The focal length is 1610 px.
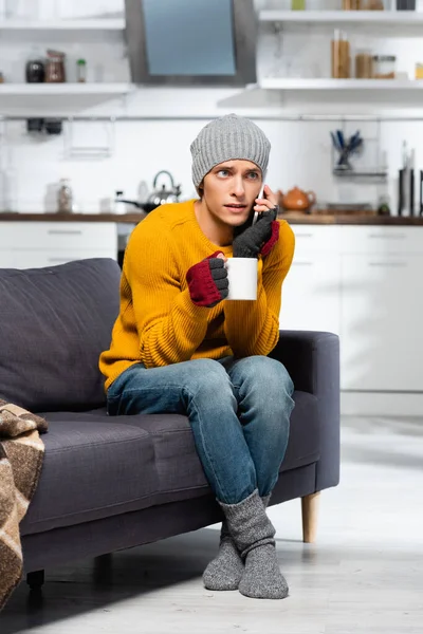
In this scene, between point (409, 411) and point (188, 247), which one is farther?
point (409, 411)

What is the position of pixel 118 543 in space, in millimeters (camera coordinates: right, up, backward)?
(-188, -462, -3277)

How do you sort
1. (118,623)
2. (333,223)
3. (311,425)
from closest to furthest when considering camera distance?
(118,623), (311,425), (333,223)

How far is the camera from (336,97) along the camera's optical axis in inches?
330

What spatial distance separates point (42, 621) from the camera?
3259 millimetres

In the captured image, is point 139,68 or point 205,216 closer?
point 205,216

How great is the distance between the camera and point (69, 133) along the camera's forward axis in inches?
338

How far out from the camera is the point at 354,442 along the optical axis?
6.44 meters

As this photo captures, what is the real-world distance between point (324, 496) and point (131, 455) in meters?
1.88

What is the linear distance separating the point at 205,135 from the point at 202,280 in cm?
46

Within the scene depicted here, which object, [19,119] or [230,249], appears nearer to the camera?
[230,249]

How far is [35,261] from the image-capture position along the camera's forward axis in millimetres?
7805

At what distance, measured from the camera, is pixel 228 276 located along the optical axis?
3.40m

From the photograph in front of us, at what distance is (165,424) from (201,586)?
1.41 ft

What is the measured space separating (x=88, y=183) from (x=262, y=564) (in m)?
5.38

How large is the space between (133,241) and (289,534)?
3.48ft

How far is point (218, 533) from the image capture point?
4358mm

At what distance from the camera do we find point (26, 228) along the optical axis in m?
7.76

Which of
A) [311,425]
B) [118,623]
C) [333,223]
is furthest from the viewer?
[333,223]

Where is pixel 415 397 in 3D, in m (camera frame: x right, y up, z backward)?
(0.97, -0.38, -7.64)

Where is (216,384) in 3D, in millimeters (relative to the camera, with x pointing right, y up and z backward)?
(10, -143, -3423)

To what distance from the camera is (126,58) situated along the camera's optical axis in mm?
8515

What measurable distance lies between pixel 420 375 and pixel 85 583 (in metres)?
4.20
